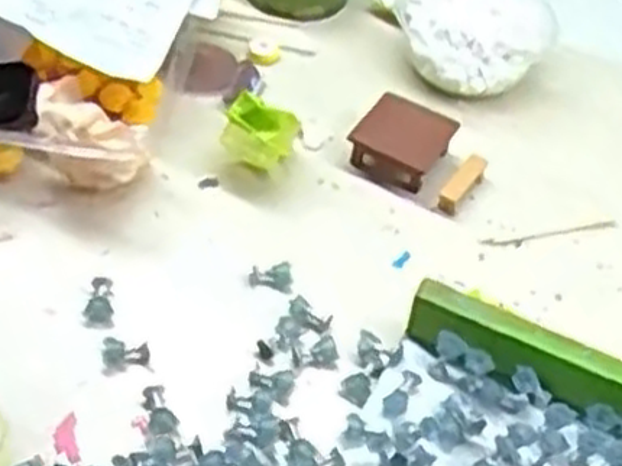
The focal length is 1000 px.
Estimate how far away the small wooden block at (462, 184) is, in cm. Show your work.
Edges: (482, 157), (441, 211)
Actual size ≈ 5.1 cm
Size in the image = √((482 − 441)² + (211 − 157)²) = 68 px
Distance from the camera = focal length × actual size ÷ size in the image = 1000 × 5.1 ÷ 68 = 75.0 cm
